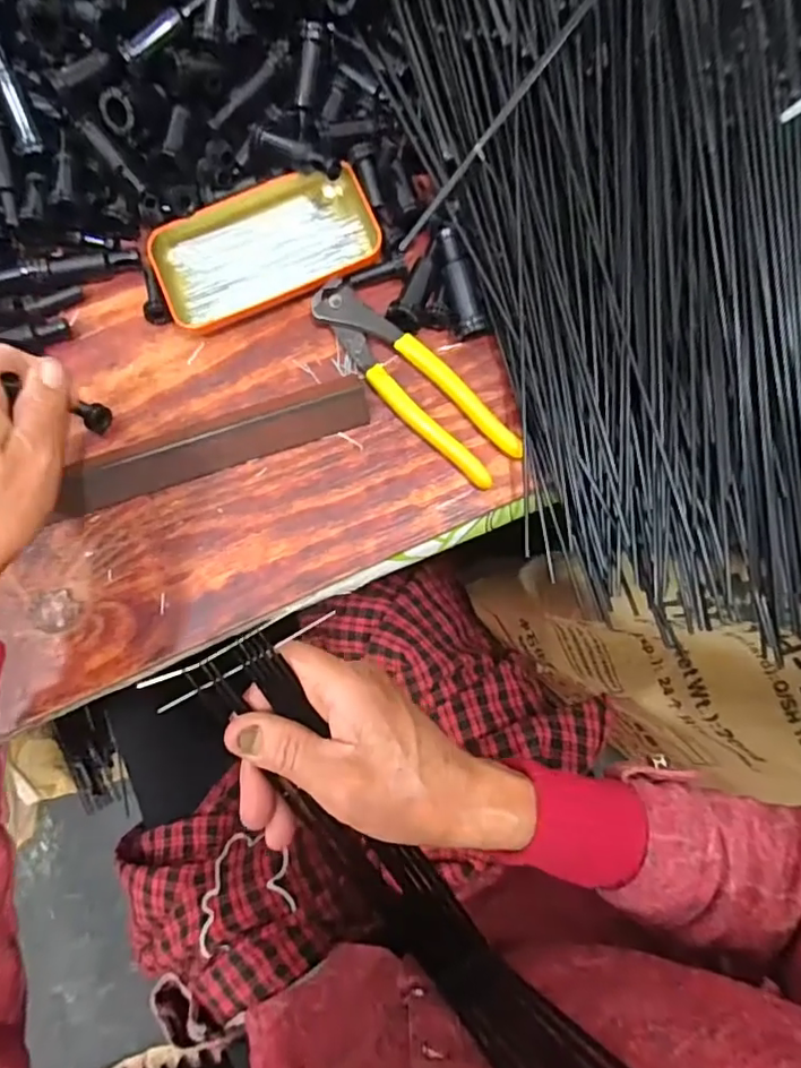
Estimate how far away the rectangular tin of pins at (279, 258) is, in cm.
41.3
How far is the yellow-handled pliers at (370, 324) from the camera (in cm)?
39.9
